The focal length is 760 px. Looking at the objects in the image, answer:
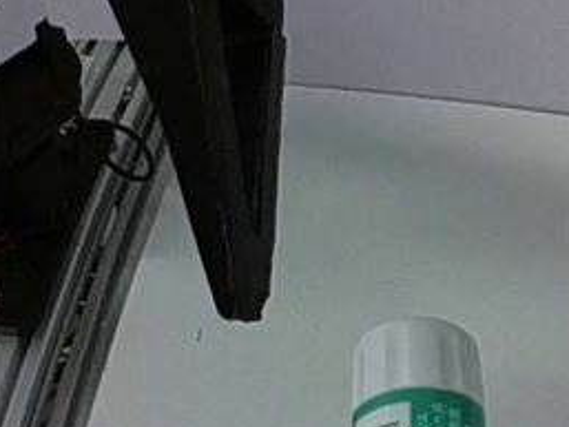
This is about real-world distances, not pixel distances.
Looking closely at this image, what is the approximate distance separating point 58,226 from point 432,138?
0.972ft

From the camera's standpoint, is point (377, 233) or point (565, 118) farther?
point (565, 118)

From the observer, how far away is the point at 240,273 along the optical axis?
12.7 cm

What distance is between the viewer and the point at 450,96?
63.4 cm

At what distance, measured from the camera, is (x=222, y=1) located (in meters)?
0.137

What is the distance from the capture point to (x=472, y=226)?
20.92 inches

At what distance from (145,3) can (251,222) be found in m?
0.043

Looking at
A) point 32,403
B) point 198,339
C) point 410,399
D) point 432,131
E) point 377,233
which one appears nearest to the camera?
point 410,399

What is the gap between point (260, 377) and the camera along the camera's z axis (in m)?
0.449

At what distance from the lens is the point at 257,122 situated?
0.146 metres

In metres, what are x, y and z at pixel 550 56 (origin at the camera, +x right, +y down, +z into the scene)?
(0.213, -0.132, 0.588)

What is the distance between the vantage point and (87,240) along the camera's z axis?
0.521 m

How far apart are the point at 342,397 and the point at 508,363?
0.106 m

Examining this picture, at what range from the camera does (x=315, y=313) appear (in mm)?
481

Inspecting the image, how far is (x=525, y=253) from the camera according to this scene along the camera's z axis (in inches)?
20.18

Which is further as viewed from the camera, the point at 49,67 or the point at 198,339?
the point at 198,339

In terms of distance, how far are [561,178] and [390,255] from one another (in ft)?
0.532

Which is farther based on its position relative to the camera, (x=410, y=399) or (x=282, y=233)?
(x=282, y=233)

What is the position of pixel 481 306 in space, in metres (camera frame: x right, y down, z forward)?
(0.127, 0.060, 0.480)

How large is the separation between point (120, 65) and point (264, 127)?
538 mm

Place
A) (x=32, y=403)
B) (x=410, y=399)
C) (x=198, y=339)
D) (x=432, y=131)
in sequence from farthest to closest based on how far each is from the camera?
(x=432, y=131)
(x=198, y=339)
(x=32, y=403)
(x=410, y=399)

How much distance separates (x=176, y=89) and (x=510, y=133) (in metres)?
0.530

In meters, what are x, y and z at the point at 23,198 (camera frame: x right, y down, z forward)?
(-0.172, -0.012, 0.483)
